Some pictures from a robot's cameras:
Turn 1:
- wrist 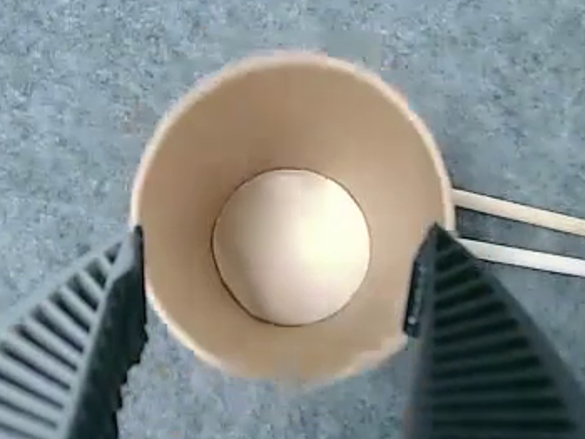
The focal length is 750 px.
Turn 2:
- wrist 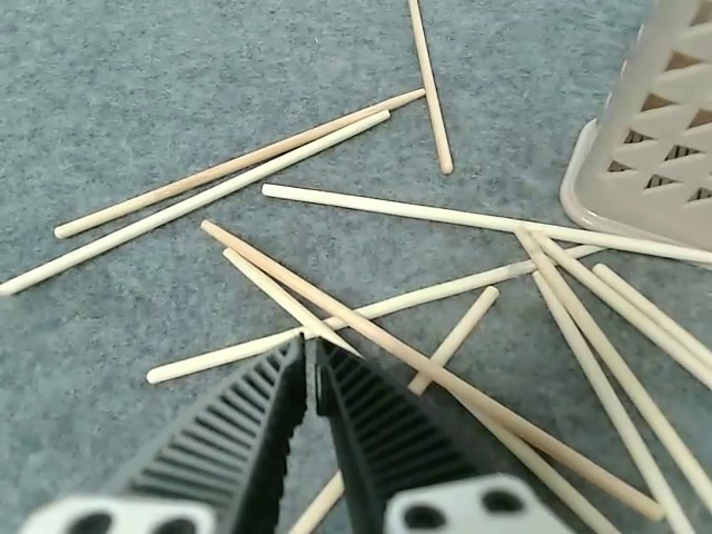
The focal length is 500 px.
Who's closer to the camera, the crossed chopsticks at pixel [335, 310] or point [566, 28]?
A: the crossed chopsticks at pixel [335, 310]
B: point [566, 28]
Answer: A: the crossed chopsticks at pixel [335, 310]
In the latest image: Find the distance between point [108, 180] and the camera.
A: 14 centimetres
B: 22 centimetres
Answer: B: 22 centimetres
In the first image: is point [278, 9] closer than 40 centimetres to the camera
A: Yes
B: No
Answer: A: Yes
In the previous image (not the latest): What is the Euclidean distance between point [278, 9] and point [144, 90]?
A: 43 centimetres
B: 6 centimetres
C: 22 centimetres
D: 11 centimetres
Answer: B: 6 centimetres
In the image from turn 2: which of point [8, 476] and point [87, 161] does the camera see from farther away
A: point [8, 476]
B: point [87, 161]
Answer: B: point [87, 161]
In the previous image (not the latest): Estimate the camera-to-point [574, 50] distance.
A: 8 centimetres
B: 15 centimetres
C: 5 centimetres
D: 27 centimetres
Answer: D: 27 centimetres
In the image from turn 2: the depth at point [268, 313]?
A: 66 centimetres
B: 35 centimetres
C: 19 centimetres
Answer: C: 19 centimetres
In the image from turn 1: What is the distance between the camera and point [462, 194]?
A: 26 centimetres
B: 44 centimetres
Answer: A: 26 centimetres
